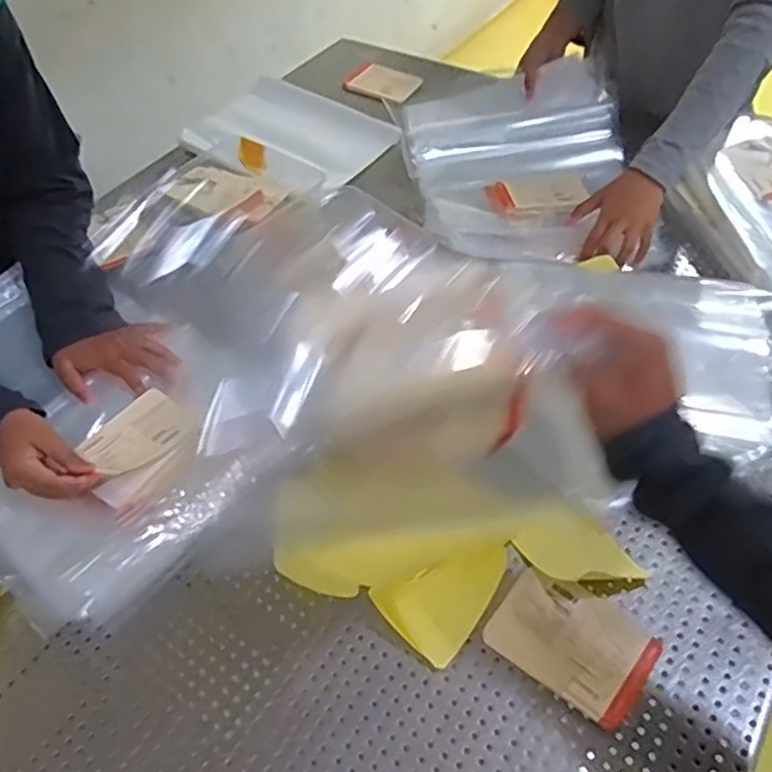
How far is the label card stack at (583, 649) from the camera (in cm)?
58.5
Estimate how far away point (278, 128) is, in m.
1.046
